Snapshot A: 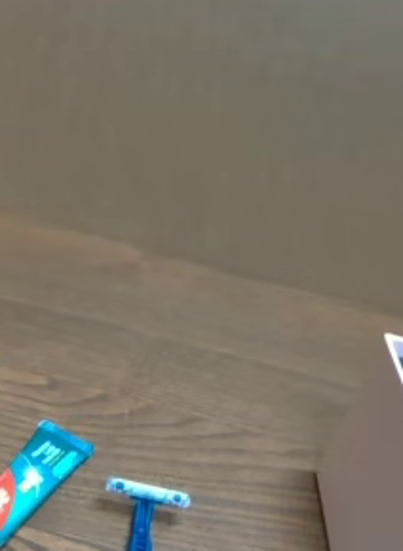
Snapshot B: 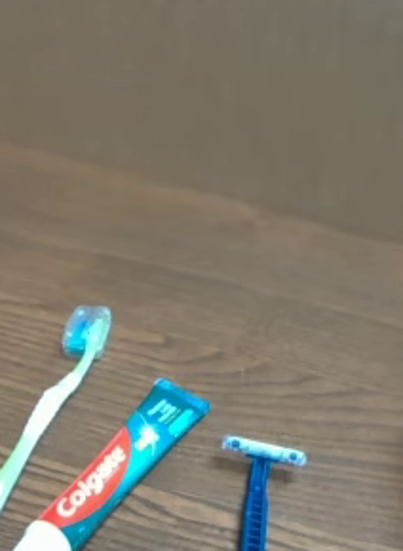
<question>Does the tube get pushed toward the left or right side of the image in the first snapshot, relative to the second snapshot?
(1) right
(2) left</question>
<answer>2</answer>
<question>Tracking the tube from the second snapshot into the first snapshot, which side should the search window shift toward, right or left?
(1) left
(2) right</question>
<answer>1</answer>
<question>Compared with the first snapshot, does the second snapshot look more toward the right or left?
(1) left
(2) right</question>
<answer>1</answer>
